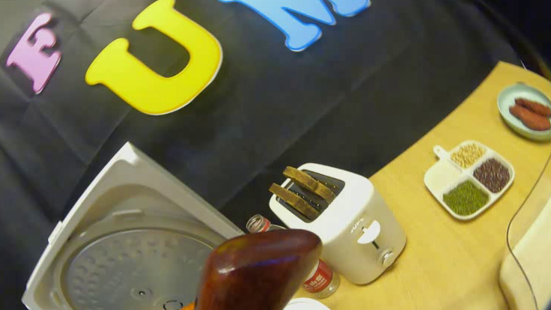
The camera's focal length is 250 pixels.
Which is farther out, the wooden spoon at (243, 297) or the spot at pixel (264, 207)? The spot at pixel (264, 207) is more distant.
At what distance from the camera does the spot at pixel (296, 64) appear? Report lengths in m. The spot at pixel (296, 64) sits about 0.534 m away.
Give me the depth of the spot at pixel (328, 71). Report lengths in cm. Estimated at 54.2 cm.
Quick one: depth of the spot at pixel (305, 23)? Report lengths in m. I'd estimate 0.509 m.
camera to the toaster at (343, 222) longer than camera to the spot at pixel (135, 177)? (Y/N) Y.
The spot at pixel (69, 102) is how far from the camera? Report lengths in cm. I'd estimate 47.4 cm.
